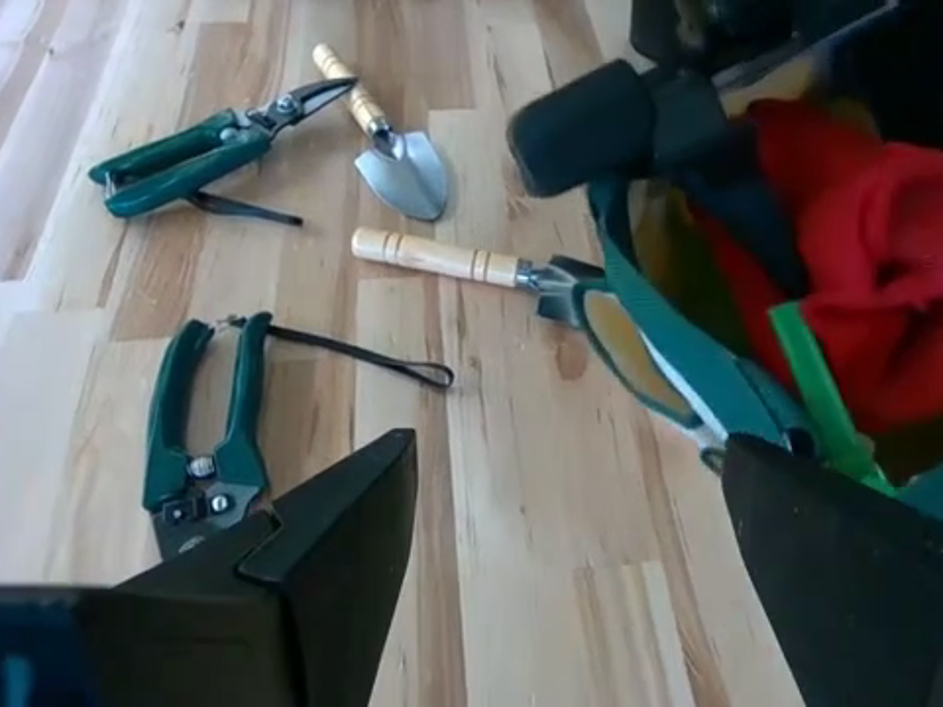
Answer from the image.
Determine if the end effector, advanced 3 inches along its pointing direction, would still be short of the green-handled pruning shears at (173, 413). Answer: Yes
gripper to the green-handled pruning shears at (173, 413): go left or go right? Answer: Left, that's it.
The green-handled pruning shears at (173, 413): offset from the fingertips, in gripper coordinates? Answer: Go 6.7 inches left, 2.7 inches down and 6.7 inches forward.
